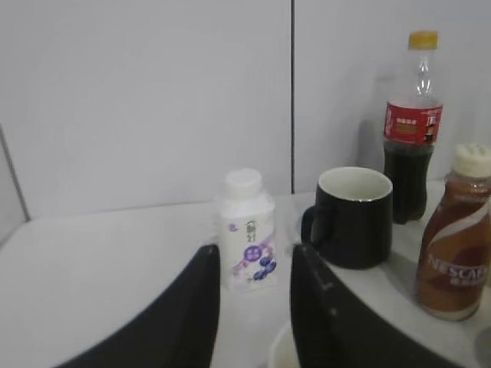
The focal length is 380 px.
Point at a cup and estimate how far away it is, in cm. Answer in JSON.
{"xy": [348, 222], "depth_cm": 40.1}
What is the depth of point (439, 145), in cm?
58.4
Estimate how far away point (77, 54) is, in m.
0.467
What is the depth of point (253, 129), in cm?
53.7
